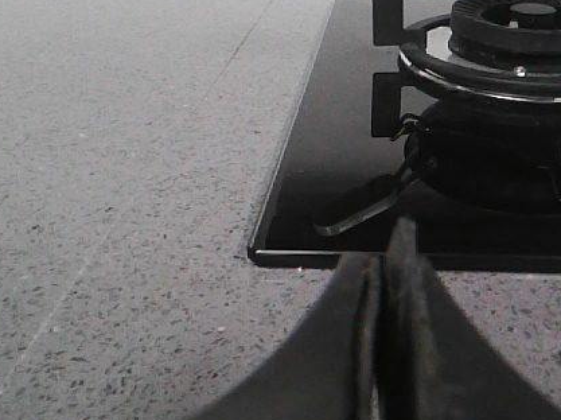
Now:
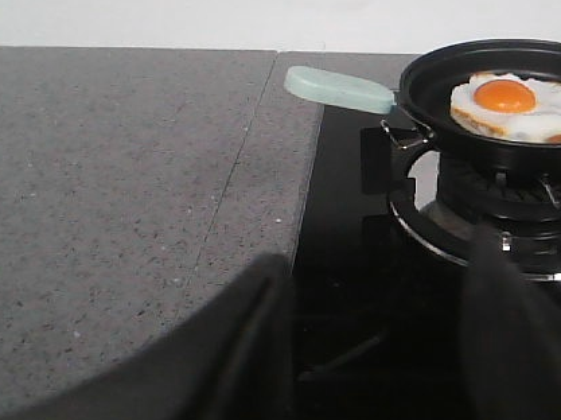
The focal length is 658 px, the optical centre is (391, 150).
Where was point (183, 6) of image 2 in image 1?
out of view
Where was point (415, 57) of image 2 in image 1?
out of view
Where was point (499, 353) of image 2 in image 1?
on the gripper
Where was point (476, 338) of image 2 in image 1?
on the gripper
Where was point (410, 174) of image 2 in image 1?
[422, 38]
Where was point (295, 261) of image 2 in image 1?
[306, 94]
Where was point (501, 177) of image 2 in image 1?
[516, 9]
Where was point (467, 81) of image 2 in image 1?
out of view
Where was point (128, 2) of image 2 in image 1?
out of view
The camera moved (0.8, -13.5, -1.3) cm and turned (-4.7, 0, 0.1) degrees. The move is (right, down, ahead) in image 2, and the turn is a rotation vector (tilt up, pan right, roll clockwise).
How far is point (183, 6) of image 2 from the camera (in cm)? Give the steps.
Same point in image 1: out of view, so can't triangulate
Estimated depth ~ 67.6 cm
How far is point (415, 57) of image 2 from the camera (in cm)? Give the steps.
Same point in image 1: out of view, so can't triangulate
Estimated depth ~ 69.6 cm
